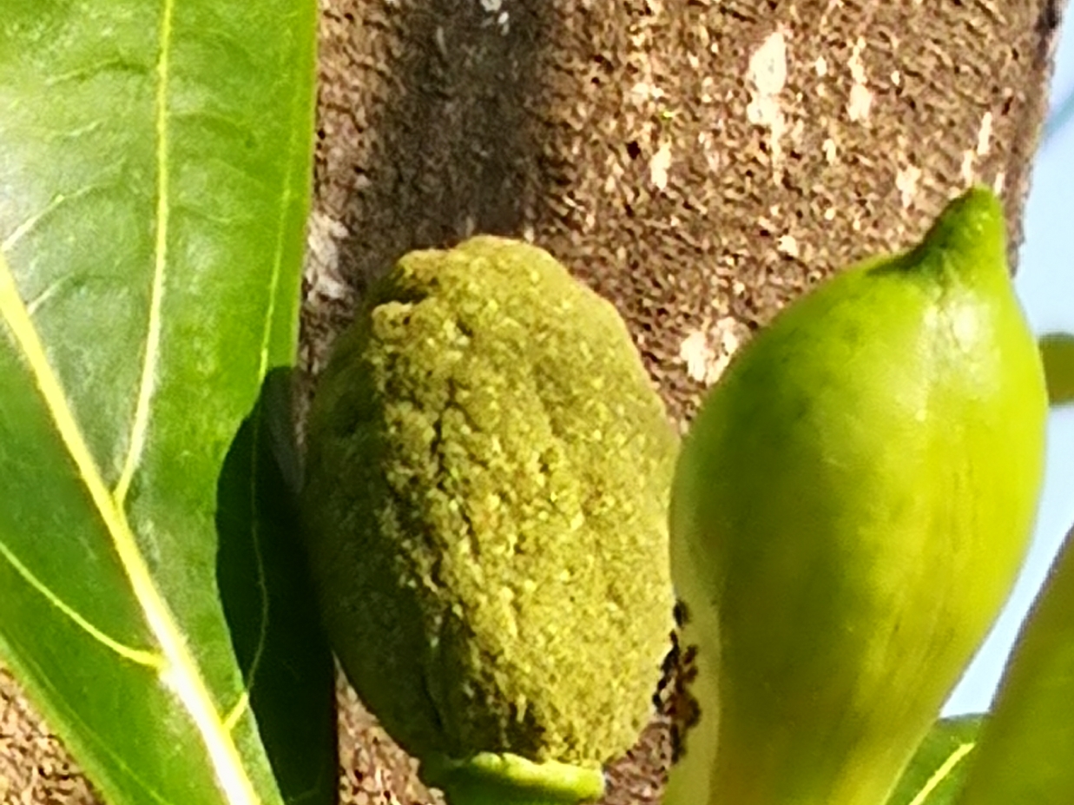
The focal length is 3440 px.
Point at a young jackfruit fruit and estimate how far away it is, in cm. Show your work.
Pixel: (495, 511)
Edge pixels: (464, 247), (521, 754)
Size in the image = sqrt((521 - 464)^2 + (754 - 247)^2) = 510 px
True size ≈ 4.2 cm
Distance from the camera = focal length * true size / size in the image = 3440 * 4.2 / 510 = 28.3 cm
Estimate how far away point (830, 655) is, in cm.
23.8
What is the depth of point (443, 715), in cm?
28.3
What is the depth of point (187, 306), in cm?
29.3
